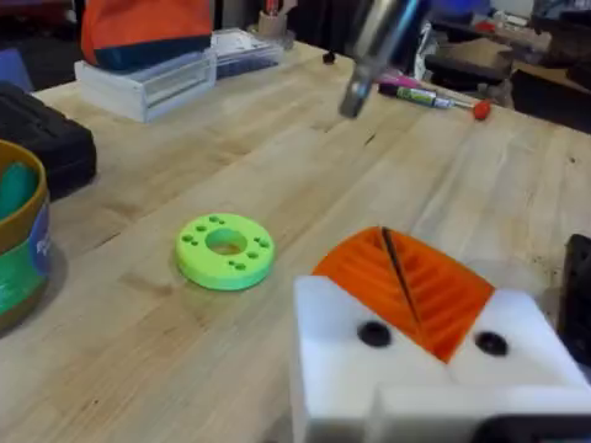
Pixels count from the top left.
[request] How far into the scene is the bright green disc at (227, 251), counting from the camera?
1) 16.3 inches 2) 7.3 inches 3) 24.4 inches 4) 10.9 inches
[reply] 1
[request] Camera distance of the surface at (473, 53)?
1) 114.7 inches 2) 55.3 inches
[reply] 2
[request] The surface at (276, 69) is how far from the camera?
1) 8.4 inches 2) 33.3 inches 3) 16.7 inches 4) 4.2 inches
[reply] 2
